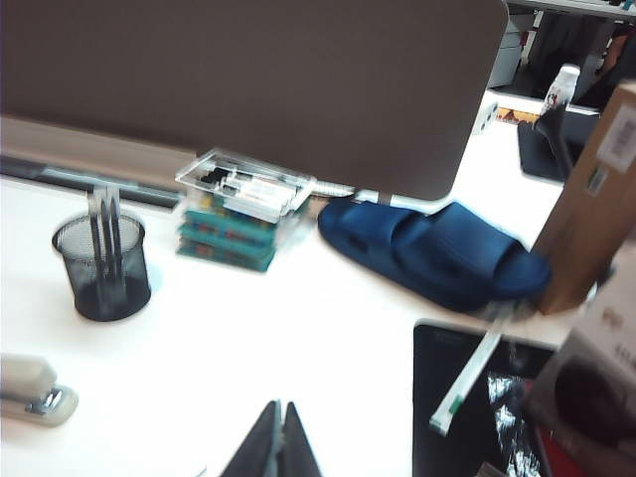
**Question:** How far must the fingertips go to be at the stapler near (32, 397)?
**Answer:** roughly 401 millimeters

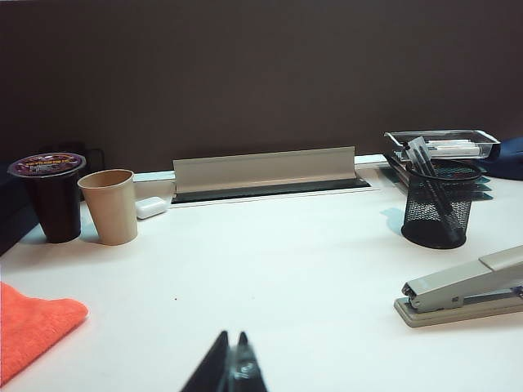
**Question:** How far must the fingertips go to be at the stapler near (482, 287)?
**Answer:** roughly 349 millimeters

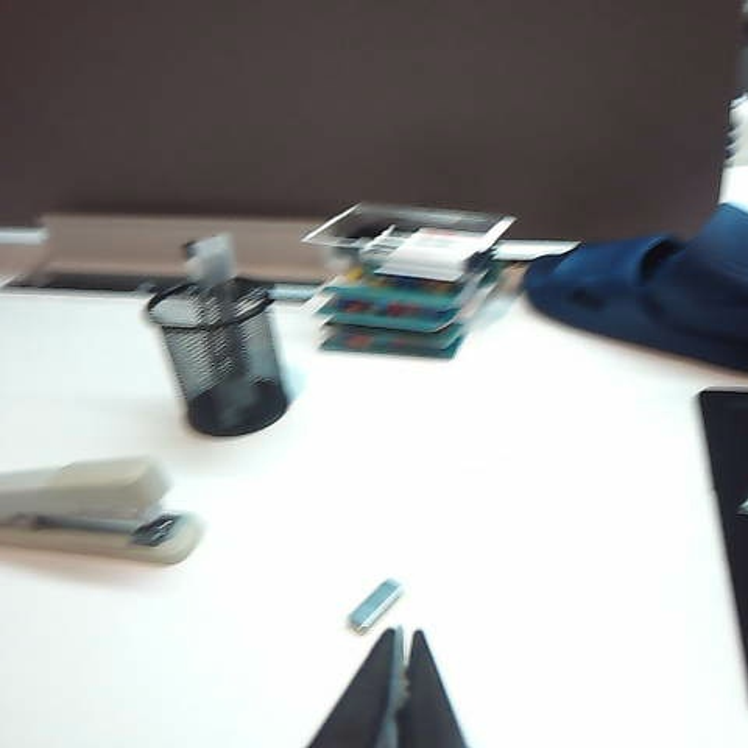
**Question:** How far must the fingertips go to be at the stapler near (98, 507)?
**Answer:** roughly 394 millimeters

